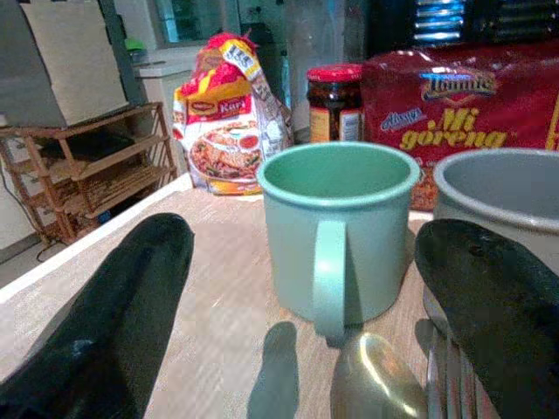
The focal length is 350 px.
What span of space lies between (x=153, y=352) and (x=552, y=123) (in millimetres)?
265

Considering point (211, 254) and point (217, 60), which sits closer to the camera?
point (211, 254)

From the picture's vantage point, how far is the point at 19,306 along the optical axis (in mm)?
224

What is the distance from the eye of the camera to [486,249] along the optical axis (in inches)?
2.98

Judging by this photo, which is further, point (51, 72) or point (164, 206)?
point (51, 72)

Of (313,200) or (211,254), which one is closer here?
(313,200)

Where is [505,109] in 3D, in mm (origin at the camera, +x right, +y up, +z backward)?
(149, 64, -232)

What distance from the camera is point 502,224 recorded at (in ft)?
0.420

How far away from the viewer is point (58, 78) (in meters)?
1.156

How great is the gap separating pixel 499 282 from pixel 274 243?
0.408 feet

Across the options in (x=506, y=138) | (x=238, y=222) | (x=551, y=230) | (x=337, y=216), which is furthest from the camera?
(x=238, y=222)

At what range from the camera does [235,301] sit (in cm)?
21.2

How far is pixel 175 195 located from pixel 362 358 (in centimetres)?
25.4

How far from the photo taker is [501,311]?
6.8 cm

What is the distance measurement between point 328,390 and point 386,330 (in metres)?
0.044

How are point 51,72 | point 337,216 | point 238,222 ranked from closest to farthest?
1. point 337,216
2. point 238,222
3. point 51,72

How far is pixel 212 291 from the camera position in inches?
8.75

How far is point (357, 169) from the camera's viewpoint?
0.214 meters

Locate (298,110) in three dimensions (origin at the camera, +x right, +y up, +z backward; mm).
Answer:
(20, 105, -386)

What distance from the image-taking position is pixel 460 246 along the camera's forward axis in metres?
0.081

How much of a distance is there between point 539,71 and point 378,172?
123mm

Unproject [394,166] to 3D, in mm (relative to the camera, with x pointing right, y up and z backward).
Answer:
(63, 22, -193)

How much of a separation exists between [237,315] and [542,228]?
15.0cm
